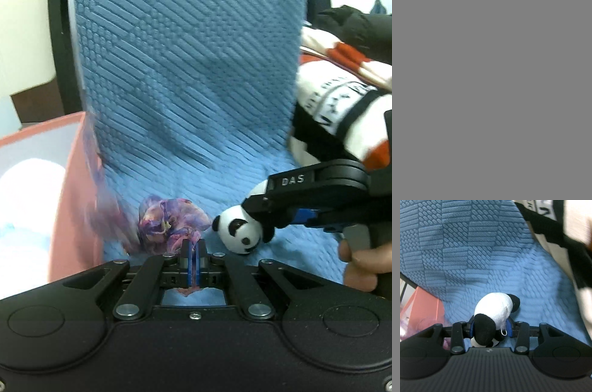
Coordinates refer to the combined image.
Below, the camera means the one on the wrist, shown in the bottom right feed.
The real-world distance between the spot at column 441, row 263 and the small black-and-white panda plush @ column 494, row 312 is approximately 20.6 cm.
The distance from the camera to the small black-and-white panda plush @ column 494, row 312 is 11.6 cm.
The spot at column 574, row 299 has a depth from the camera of 14.0 cm.
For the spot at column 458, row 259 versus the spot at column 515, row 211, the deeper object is the spot at column 458, row 259.
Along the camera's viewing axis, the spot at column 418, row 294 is 26.7 cm out.
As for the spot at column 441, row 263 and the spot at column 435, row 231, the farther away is the spot at column 441, row 263.
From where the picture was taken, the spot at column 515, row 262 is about 24.7 cm away.
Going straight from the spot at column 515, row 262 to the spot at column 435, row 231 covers 19.5 cm.
